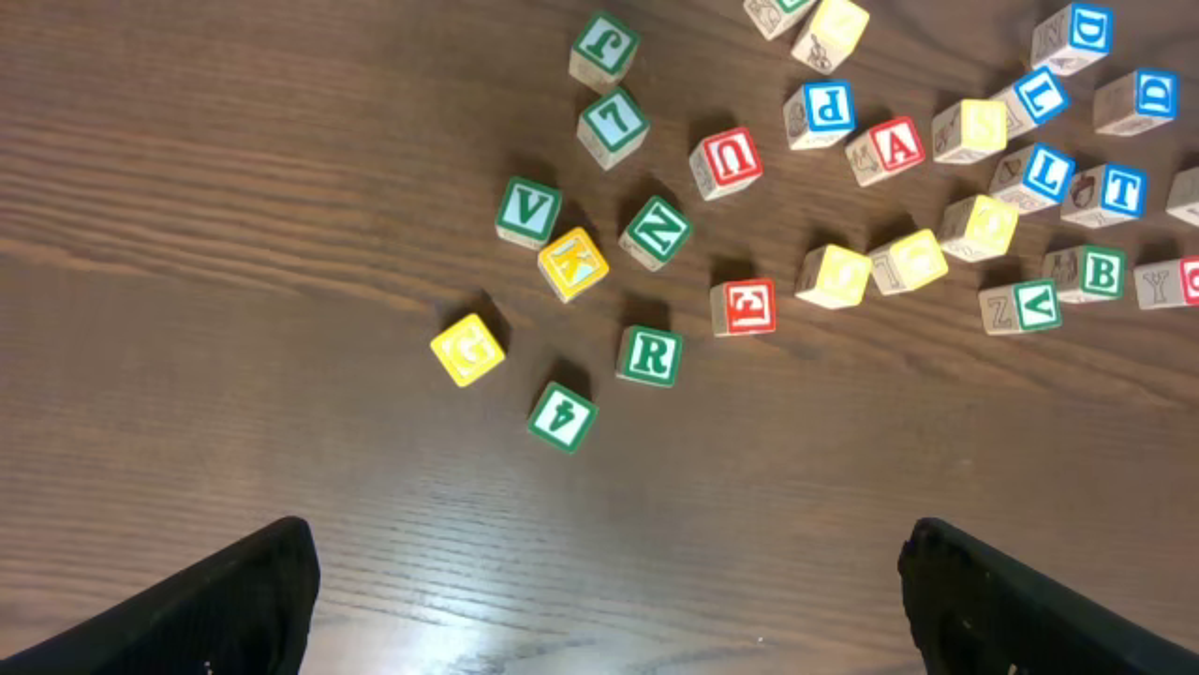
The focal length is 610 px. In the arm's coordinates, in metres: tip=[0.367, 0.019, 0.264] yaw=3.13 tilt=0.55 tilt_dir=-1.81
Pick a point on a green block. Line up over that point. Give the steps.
Green block: at (564, 415)
Where the gripper would land: (541, 433)
Error right in the picture: about 0.013 m
Error up in the picture: about 0.010 m
Picture right, in the arm's axes = (cos(yaw), sin(yaw)) = (cos(3.13), sin(3.13)) = (-1.000, 0.012)
Picture up, in the arm's axes = (-sin(yaw), cos(yaw)) = (-0.012, -1.000)
Move = error right * picture right + error up * picture up = 0.013 * (-1.000, 0.012) + 0.010 * (-0.012, -1.000) = (-0.013, -0.010) m
Goal = tip + move = (0.367, 0.019) + (-0.013, -0.010) = (0.354, 0.009) m
Length of the move = sqrt((-0.013)^2 + (-0.010)^2) = 0.016 m
Already lined up (within 0.02 m)? 0.016 < 0.02, so yes
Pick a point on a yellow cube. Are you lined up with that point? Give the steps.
Yellow cube: at (469, 349)
Where the gripper would land: (541, 433)
Error right in the picture: about -0.040 m
Error up in the picture: about 0.046 m
Picture right, in the arm's axes = (cos(yaw), sin(yaw)) = (cos(3.13), sin(3.13)) = (-1.000, 0.012)
Picture up, in the arm's axes = (-sin(yaw), cos(yaw)) = (-0.012, -1.000)
Move = error right * picture right + error up * picture up = -0.040 * (-1.000, 0.012) + 0.046 * (-0.012, -1.000) = (0.039, -0.046) m
Goal = tip + move = (0.367, 0.019) + (0.039, -0.046) = (0.406, -0.027) m
Length of the move = sqrt(0.039^2 + (-0.046)^2) = 0.060 m
Lined up (within 0.02 m)? 0.060 >= 0.02, so no
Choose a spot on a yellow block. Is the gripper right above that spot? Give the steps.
Yellow block: at (918, 255)
Where the gripper would land: (541, 433)
Error right in the picture: about 0.225 m
Error up in the picture: about 0.107 m
Picture right, in the arm's axes = (cos(yaw), sin(yaw)) = (cos(3.13), sin(3.13)) = (-1.000, 0.012)
Picture up, in the arm's axes = (-sin(yaw), cos(yaw)) = (-0.012, -1.000)
Move = error right * picture right + error up * picture up = 0.225 * (-1.000, 0.012) + 0.107 * (-0.012, -1.000) = (-0.226, -0.104) m
Goal = tip + move = (0.367, 0.019) + (-0.226, -0.104) = (0.141, -0.085) m
Length of the move = sqrt((-0.226)^2 + (-0.104)^2) = 0.249 m
Lined up (within 0.02 m)? 0.249 >= 0.02, so no
